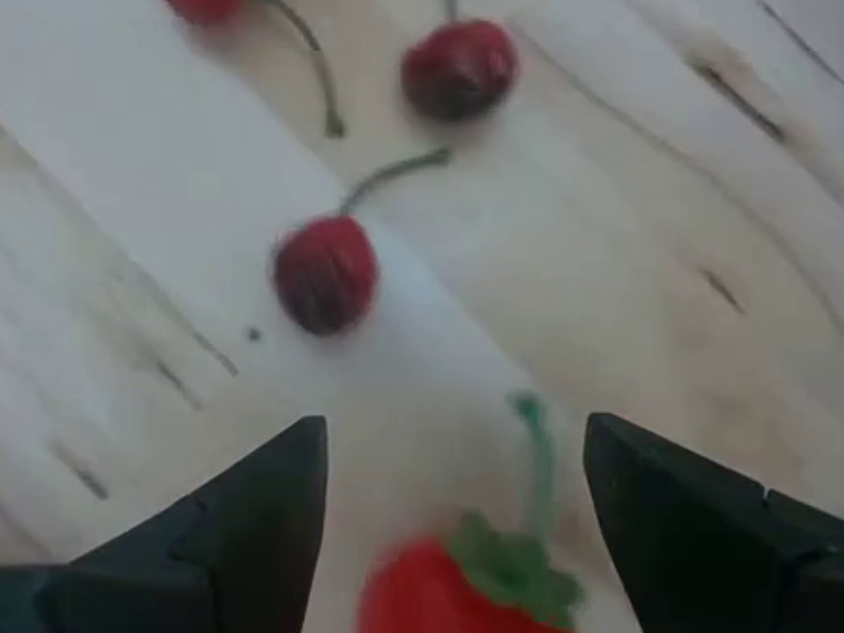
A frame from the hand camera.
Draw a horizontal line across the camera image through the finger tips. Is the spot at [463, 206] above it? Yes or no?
yes
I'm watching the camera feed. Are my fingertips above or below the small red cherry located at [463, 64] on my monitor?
below
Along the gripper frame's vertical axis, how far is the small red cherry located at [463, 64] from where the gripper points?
up 63 mm
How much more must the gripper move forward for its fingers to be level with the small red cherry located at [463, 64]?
around 36 mm
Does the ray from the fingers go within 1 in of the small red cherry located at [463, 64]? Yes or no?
no
